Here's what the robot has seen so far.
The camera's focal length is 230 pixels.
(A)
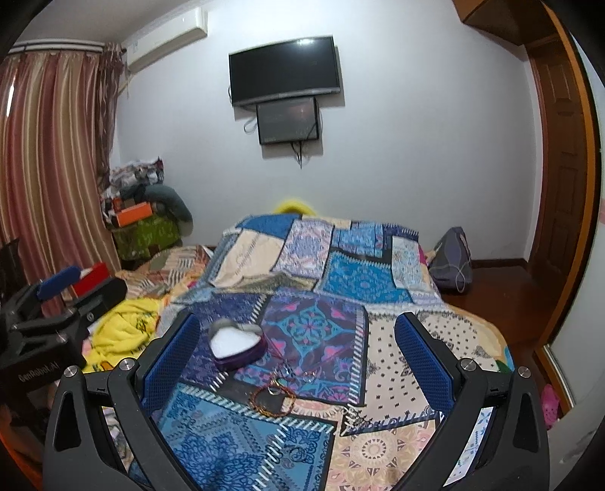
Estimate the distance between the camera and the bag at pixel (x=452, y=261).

127 centimeters.

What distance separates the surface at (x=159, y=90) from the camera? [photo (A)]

140 centimeters.

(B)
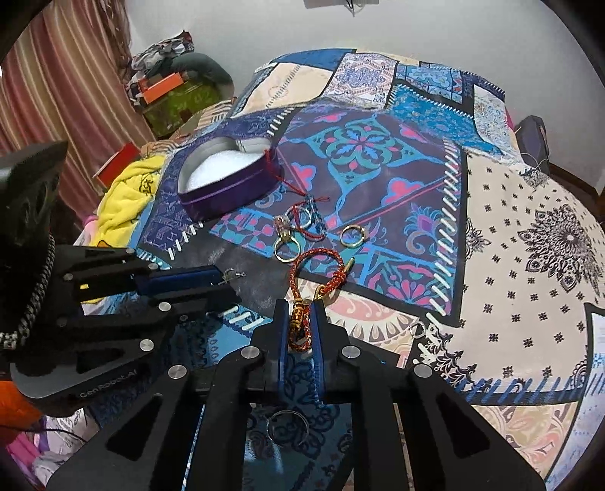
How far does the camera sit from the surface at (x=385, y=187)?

18 centimeters.

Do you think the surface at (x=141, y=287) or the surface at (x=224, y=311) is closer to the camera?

The surface at (x=141, y=287).

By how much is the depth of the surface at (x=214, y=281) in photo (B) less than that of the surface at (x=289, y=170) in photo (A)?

138 centimeters.

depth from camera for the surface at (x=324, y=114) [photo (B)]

24 centimeters.

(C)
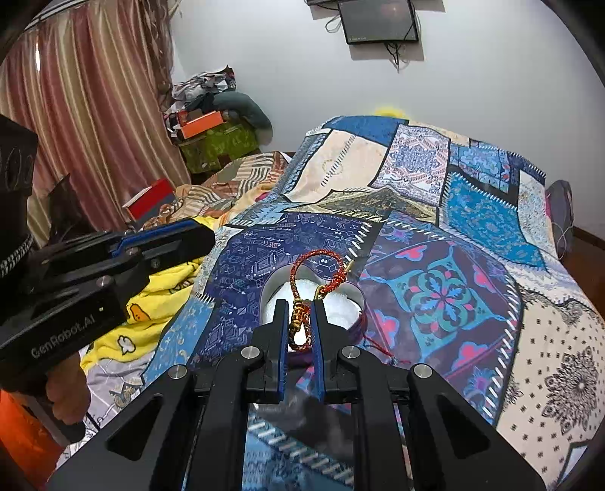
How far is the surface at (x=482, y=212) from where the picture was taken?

39 centimeters.

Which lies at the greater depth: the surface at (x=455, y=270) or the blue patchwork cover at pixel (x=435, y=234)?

The blue patchwork cover at pixel (x=435, y=234).

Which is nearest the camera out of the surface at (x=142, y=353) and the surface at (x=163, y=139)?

The surface at (x=142, y=353).

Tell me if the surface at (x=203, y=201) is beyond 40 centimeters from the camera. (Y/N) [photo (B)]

N.

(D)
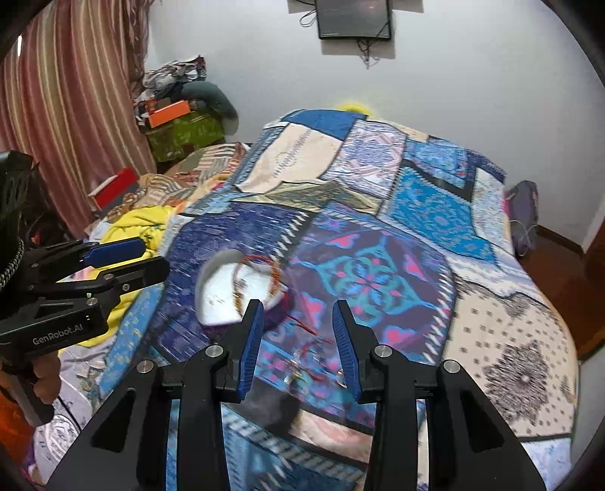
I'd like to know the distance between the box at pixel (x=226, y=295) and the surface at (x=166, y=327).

9 centimeters.

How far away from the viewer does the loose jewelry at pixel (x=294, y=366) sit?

20 centimeters.

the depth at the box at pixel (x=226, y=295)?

23 centimeters.

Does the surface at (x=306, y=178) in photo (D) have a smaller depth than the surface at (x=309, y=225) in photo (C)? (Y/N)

N.

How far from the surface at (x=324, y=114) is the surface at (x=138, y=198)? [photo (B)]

44 centimeters.

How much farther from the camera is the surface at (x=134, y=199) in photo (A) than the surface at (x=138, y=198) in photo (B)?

95 centimeters.

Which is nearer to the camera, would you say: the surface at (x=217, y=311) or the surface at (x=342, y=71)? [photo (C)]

The surface at (x=217, y=311).

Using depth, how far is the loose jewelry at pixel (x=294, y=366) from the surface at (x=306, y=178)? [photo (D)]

43 centimeters.

